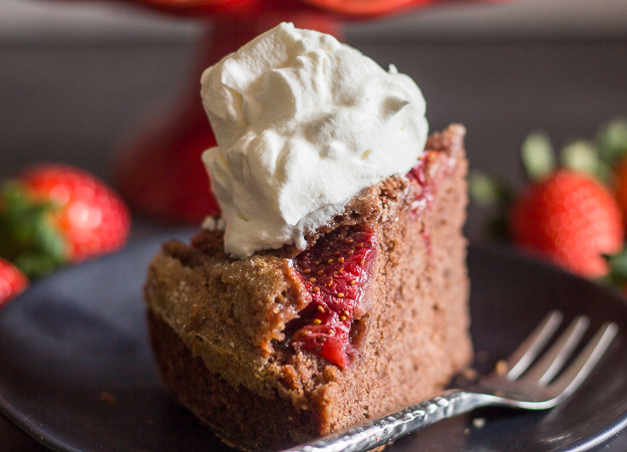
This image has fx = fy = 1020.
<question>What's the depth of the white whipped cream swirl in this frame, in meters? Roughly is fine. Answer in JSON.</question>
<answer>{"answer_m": 0.22}</answer>
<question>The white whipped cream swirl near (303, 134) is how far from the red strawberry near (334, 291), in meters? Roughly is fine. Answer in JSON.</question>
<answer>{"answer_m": 0.03}</answer>
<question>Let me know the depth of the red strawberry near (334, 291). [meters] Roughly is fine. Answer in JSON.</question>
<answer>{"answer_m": 0.21}</answer>
